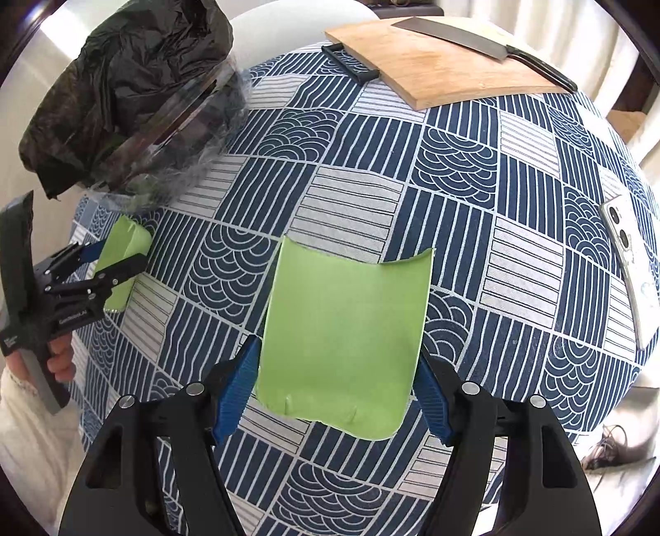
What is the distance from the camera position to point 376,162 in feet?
0.630

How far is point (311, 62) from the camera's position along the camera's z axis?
25.6 centimetres

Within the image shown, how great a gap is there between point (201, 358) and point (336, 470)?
0.438ft

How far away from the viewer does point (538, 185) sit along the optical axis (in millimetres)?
159

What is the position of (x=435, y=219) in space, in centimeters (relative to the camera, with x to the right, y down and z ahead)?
(7.8, -4.0, 17.1)

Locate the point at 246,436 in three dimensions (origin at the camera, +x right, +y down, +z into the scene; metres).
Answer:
(-0.062, 0.122, 0.156)

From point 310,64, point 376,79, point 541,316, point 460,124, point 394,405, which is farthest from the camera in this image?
point 310,64

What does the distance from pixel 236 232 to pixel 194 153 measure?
86 mm

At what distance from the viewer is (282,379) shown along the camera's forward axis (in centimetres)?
10.5

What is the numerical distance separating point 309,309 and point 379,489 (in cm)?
14.4

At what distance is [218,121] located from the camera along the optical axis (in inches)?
7.30

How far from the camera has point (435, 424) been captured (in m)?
0.070

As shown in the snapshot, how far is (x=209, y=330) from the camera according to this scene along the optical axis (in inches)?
7.19

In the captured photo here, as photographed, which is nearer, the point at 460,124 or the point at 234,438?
the point at 234,438

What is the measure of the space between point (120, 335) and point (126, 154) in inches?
7.44

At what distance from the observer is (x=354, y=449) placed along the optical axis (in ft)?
0.462

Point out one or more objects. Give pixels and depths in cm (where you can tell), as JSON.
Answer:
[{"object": "patterned tablecloth", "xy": [454, 165], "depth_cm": 17.9}, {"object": "bowl", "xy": [177, 136], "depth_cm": 15.7}, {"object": "cleaver", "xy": [483, 45]}, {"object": "wooden cutting board", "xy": [433, 62]}, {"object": "white phone", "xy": [631, 268]}]

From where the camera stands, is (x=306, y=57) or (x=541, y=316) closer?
(x=541, y=316)
